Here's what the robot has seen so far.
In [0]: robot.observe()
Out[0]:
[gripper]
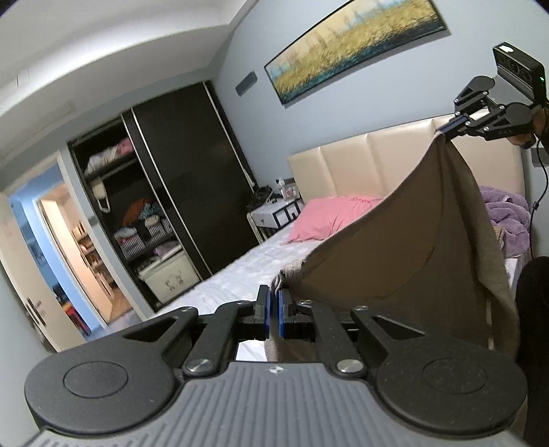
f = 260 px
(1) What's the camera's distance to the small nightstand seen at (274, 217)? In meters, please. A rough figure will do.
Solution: Roughly 2.3 m.
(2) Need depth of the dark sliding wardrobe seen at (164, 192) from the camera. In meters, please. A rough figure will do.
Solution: Maybe 2.5 m.
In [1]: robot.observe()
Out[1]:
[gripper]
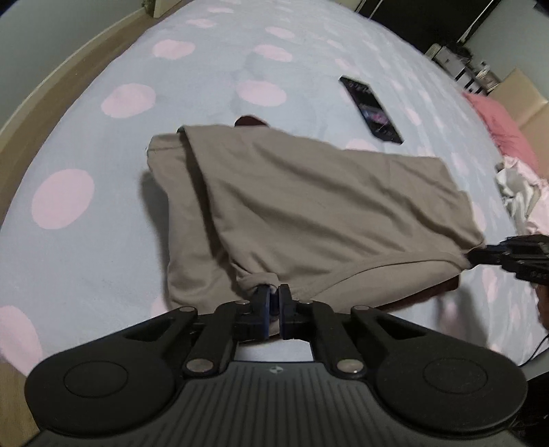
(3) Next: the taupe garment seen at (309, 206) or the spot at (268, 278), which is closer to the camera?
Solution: The spot at (268, 278) is nearer the lens.
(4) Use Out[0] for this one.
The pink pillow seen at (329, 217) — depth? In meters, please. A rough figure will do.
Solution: The pink pillow seen at (329, 217) sits about 1.6 m away.
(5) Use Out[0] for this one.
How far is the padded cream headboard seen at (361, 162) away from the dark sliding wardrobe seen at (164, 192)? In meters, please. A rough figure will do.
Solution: Close to 1.9 m.
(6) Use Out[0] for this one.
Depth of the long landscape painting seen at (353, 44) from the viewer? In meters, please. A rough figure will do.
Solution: I'd say 1.2 m.
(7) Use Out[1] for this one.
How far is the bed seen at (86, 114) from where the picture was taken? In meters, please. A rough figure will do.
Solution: Around 0.2 m.
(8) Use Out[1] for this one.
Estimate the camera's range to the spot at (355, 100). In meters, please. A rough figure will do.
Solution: That's 0.4 m.
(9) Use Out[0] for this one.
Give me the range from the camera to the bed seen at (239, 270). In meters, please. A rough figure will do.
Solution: Somewhere near 1.7 m.
